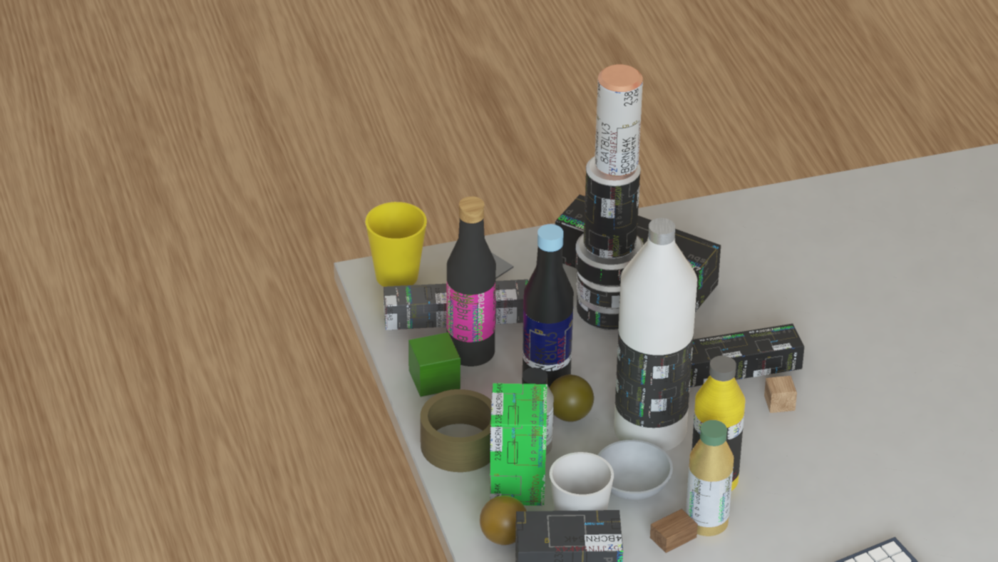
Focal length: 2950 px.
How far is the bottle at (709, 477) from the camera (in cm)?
336.2
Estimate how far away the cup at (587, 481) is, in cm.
337.8
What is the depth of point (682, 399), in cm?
349.1
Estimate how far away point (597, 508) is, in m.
3.352
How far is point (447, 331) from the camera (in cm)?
363.5
